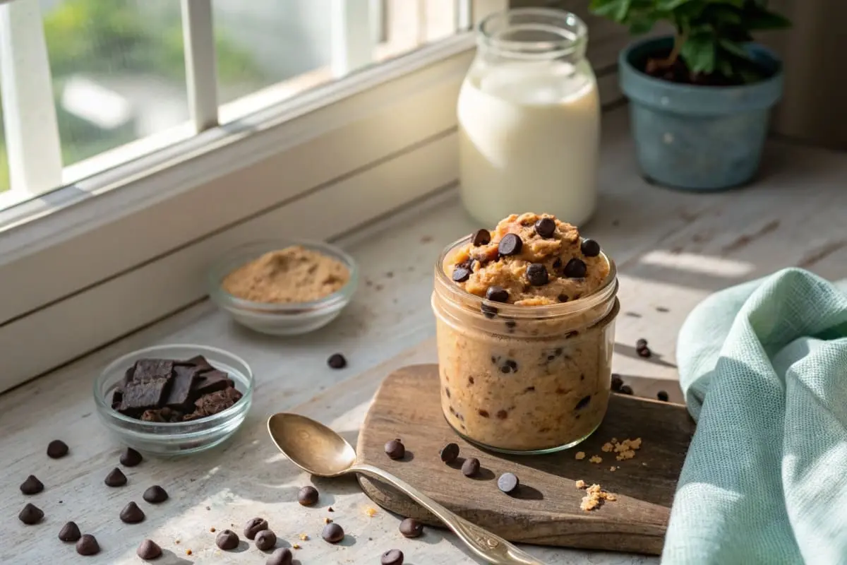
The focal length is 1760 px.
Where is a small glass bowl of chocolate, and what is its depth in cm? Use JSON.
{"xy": [173, 397], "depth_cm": 85.7}
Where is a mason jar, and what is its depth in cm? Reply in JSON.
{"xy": [529, 118], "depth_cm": 101.2}
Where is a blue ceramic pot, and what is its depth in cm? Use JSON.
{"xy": [698, 122], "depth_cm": 109.9}
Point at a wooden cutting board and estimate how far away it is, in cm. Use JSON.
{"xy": [537, 474], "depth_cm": 82.4}
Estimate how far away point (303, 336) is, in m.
0.967
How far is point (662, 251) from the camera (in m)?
1.056
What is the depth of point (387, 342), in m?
0.961
